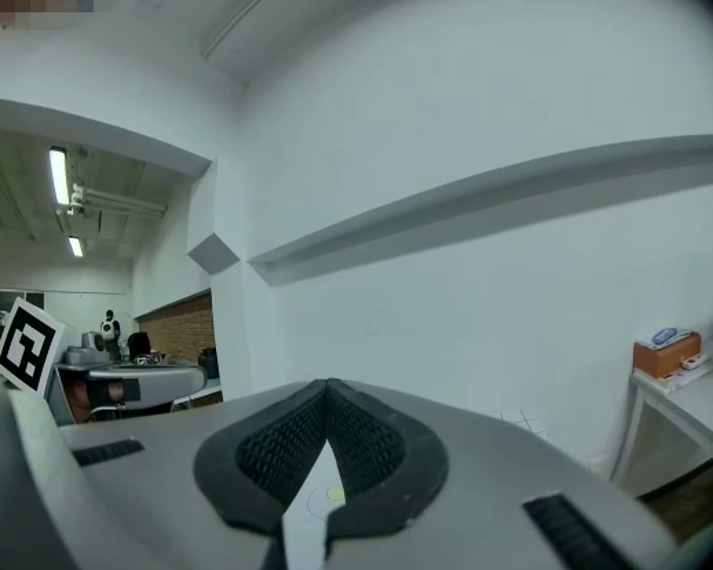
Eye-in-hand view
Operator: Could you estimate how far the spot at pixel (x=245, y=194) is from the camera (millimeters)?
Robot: Somewhere near 1049 millimeters.
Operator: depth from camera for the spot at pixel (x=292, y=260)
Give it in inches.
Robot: 41.9 inches.
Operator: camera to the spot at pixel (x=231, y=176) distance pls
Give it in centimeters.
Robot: Looks like 99.6 centimeters.
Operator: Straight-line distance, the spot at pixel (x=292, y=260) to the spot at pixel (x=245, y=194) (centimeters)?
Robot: It's about 50.3 centimeters.
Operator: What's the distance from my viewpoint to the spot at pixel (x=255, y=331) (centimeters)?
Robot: Approximately 100.9 centimeters.
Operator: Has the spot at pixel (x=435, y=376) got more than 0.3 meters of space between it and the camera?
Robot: Yes
